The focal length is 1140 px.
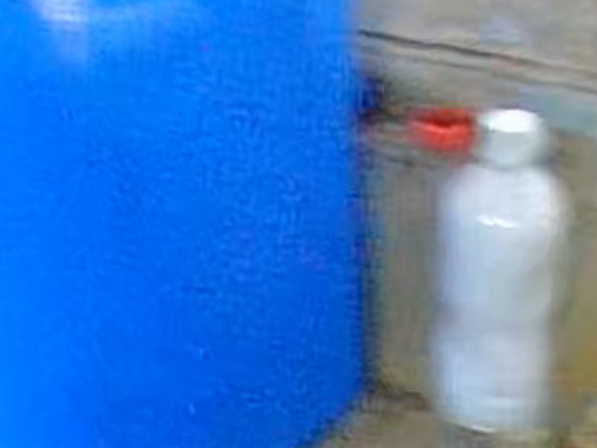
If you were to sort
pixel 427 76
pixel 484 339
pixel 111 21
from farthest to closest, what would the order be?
1. pixel 427 76
2. pixel 484 339
3. pixel 111 21

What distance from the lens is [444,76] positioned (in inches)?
30.48

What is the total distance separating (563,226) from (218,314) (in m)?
0.220

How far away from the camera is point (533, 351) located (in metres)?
0.705

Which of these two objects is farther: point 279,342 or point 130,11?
point 279,342

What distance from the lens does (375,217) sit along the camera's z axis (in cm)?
80.6

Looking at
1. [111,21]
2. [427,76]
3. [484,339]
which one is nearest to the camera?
[111,21]

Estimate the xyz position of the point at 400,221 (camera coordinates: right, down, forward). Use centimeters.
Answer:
(7.3, -0.2, 81.2)

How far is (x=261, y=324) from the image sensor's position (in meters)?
0.734

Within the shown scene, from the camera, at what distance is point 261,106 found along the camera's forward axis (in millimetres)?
700

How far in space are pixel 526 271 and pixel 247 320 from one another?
0.179m

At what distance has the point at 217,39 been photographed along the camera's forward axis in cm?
67.2

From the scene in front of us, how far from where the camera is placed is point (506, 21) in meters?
0.744

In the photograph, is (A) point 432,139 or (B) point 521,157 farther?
(A) point 432,139

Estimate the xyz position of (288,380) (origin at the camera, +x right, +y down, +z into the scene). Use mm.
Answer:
(-6, 103, 748)

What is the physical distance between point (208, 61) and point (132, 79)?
0.157 feet

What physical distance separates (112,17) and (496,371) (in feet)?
1.026

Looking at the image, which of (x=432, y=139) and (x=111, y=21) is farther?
(x=432, y=139)

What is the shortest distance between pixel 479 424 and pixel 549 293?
97 millimetres

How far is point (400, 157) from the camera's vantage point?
0.801 metres

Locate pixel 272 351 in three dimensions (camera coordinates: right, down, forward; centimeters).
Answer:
(-1.7, 8.3, 73.9)

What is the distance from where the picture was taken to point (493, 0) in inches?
29.26

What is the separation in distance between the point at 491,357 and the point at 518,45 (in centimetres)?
20.5
